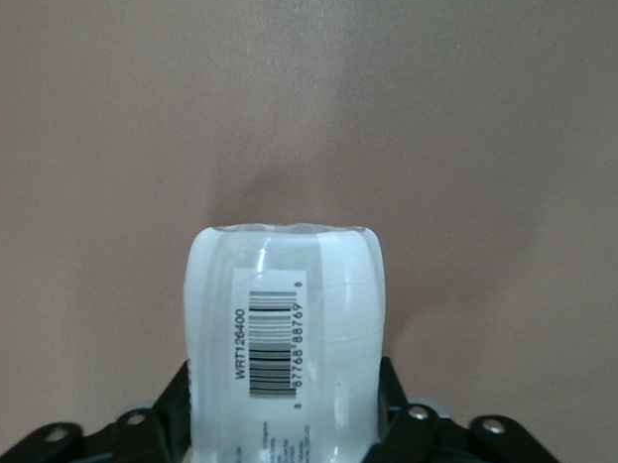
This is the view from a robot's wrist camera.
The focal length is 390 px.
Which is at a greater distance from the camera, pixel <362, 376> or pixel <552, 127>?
pixel <552, 127>

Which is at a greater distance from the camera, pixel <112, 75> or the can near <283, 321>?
pixel <112, 75>

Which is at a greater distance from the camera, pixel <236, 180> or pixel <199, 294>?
pixel <236, 180>

